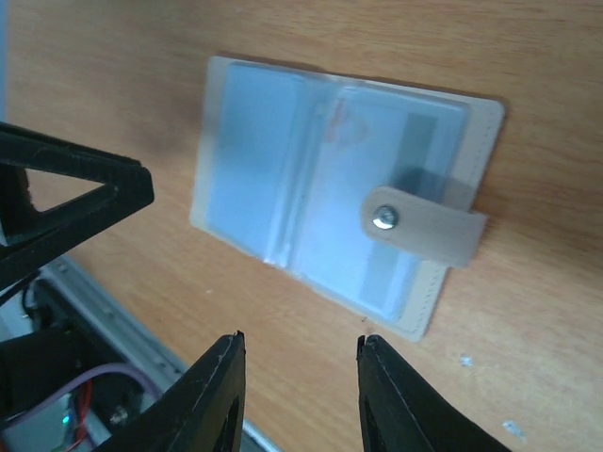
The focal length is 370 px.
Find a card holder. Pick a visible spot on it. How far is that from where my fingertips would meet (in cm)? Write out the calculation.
Where the fingertips would meet: at (301, 354), depth ≈ 9.5 cm
Card holder: at (300, 145), depth ≈ 18.3 cm
Ahead = object depth - fingertip depth = 18.3 - 9.5 = 8.8 cm
Right of the fingertips ≈ 0.0 cm
Down from the fingertips ≈ -7.2 cm
Total distance = sqrt(ahead^2 + right^2 + down^2) = sqrt(8.8^2 + 0.0^2 + (-7.2)^2) = 11.4 cm
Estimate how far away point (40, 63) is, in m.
0.361
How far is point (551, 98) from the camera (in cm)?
12.7
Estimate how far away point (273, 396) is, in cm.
22.0
